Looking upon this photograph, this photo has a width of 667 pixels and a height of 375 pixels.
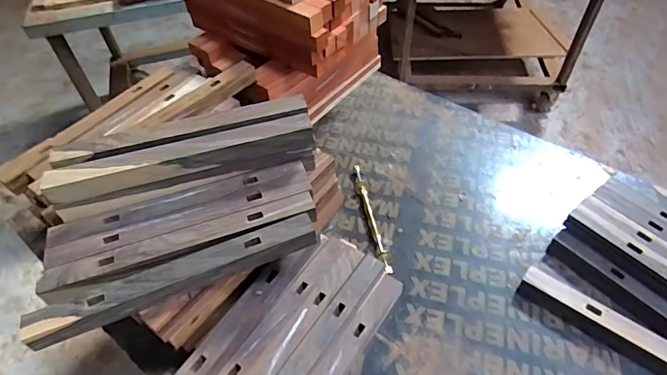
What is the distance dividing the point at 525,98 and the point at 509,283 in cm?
158.6

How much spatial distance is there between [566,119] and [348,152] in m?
1.53

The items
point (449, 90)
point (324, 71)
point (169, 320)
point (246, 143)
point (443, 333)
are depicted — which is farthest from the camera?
point (449, 90)

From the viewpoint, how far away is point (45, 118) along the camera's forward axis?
2.15 metres

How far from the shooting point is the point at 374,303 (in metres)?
0.62

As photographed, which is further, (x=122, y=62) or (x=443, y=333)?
(x=122, y=62)

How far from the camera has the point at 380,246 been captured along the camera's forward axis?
2.306ft

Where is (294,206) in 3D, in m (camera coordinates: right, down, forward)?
(-0.050, 0.025, 0.548)

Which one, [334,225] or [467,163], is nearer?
[334,225]

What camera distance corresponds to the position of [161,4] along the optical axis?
1.36 m

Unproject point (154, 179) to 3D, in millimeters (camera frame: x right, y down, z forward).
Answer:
(-230, -10, 553)

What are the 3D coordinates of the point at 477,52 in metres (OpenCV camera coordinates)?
(0.681, -0.641, 2.045)

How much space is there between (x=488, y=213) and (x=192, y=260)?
19.68 inches

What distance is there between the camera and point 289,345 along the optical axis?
1.808 ft

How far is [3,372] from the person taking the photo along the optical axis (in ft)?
4.33

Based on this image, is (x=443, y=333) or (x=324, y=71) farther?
(x=324, y=71)

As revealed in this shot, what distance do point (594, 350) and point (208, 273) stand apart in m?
0.52

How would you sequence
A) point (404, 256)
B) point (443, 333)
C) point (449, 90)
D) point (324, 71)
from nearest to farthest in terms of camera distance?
point (443, 333) → point (404, 256) → point (324, 71) → point (449, 90)

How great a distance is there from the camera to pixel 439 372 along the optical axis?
57.9 cm

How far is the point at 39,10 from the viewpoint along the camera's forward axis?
4.370 feet

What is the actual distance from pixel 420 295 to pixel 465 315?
0.07 metres

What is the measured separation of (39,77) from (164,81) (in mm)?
1950

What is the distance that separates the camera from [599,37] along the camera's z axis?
2401 mm
